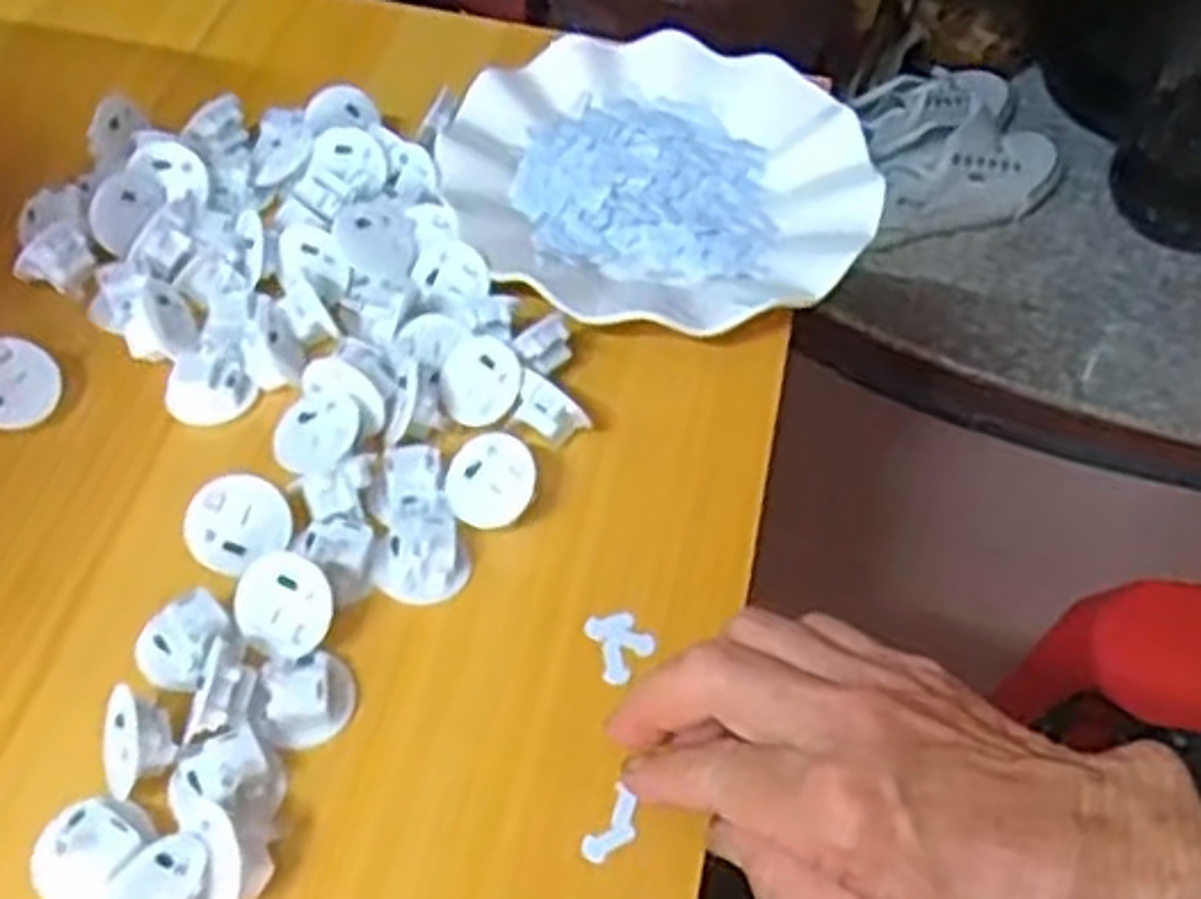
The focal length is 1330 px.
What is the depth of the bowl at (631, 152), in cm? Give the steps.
Endpoints: (439, 185), (884, 185)
Actual size ≈ 19.1 cm
Apparent size = 884 − 439 = 445 px
Distance = focal length × actual size / apparent size = 1330 × 19.1 / 445 = 57.1 cm
